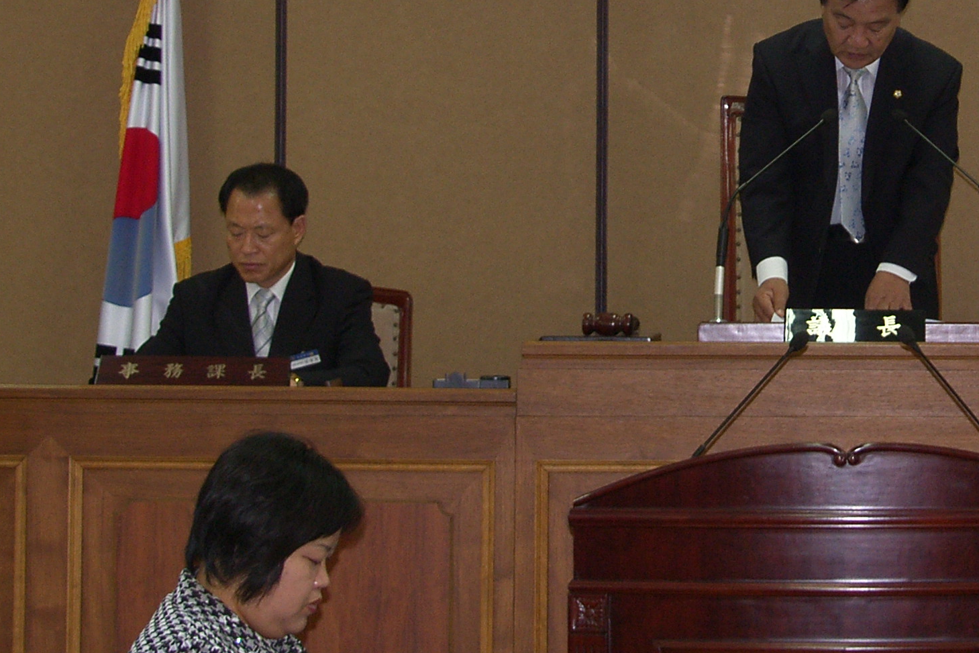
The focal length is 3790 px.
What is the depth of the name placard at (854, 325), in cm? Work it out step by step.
Edge pixels: (785, 324), (926, 327)
True size ≈ 28.7 cm
Size in the image = √((926 − 785)² + (327 − 324)²) = 141 px
Depth = focal length × true size / size in the image = 3790 × 28.7 / 141 = 771.4 cm
